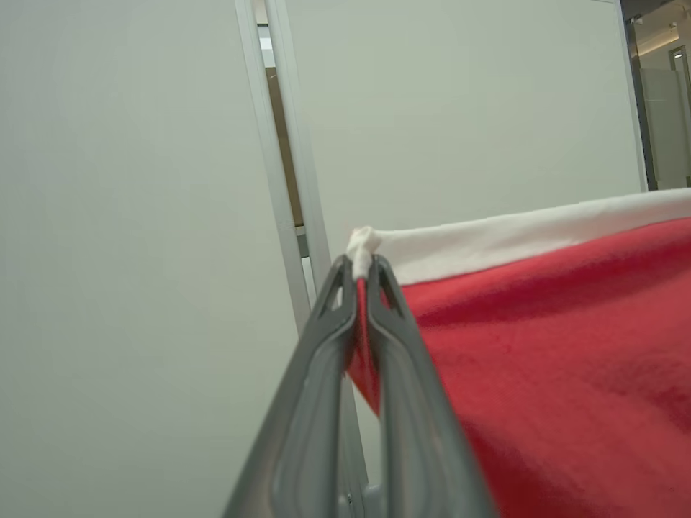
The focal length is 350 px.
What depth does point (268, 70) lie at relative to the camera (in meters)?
0.597

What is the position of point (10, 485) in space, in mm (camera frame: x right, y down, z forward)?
(-505, 344, 508)

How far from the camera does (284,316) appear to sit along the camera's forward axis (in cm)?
62.6

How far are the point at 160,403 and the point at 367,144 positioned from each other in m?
0.569

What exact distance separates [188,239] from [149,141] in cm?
16.6

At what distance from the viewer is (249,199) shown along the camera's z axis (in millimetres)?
597

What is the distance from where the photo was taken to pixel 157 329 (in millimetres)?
564

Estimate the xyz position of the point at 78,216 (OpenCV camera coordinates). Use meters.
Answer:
(-0.404, -0.064, 0.523)

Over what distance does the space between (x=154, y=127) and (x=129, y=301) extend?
279 millimetres

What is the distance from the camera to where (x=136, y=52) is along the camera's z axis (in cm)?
53.3

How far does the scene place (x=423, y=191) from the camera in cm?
68.8

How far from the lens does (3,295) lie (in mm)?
497

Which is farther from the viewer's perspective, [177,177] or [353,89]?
[353,89]

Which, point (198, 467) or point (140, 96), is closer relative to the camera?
point (140, 96)

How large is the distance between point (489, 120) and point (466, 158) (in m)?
0.099

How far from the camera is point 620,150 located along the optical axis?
76.0cm

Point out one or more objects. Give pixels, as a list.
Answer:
- white waistband (535, 226)
